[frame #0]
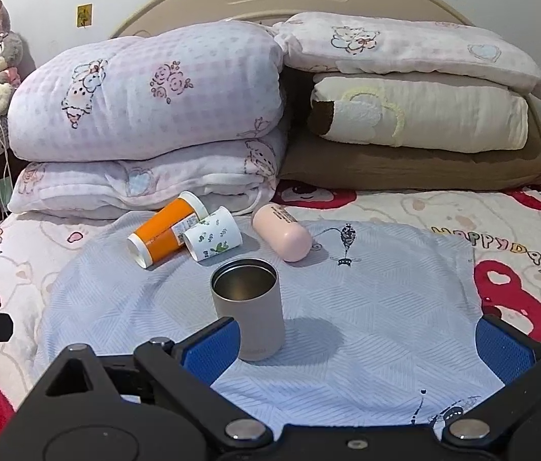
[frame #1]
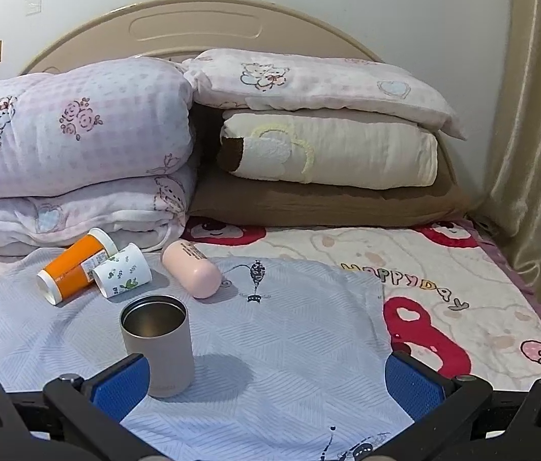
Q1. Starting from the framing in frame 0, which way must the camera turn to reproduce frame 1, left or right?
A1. right

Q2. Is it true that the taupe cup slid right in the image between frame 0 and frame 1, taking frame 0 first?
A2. no

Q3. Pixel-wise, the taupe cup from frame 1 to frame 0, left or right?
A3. right

